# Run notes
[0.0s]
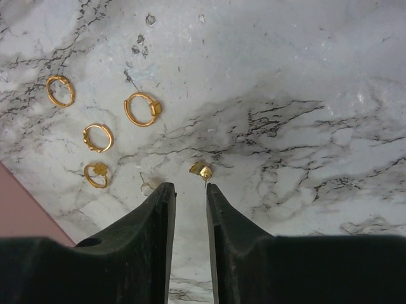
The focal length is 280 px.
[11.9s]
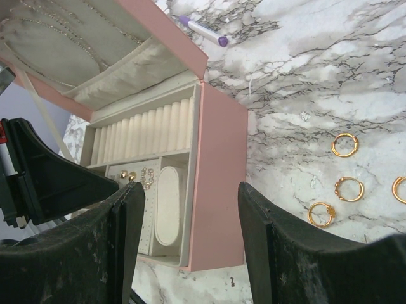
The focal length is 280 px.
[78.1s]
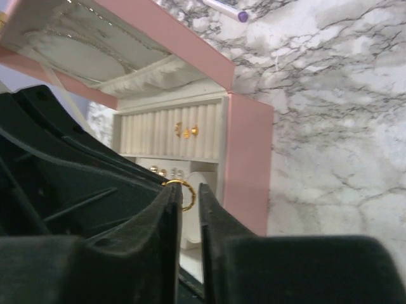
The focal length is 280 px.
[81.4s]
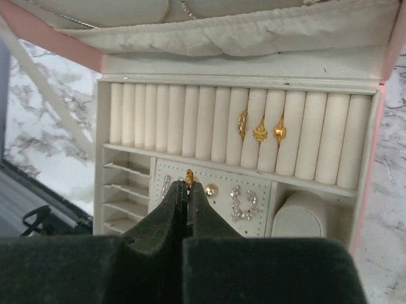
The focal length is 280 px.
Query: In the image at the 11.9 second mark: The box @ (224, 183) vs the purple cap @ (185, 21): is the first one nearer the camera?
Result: Yes.
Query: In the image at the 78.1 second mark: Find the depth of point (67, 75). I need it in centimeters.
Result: 36.5
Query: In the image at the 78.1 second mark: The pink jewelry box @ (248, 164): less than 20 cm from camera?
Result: No.
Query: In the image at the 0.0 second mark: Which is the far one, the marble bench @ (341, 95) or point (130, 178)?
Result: point (130, 178)
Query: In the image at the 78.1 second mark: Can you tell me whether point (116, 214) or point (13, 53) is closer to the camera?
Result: point (116, 214)
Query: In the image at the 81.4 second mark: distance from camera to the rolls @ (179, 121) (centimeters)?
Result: 23.3
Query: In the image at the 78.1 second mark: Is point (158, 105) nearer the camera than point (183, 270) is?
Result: Yes.
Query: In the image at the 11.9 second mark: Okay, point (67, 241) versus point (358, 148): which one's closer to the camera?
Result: point (67, 241)
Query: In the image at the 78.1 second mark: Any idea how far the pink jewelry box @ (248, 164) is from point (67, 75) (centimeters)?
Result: 26.9
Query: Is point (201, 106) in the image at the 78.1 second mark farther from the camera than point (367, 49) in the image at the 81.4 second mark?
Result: Yes.
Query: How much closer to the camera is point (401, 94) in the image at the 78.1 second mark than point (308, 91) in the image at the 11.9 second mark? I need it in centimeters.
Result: 4.2
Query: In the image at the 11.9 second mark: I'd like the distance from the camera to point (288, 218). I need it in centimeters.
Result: 9.3
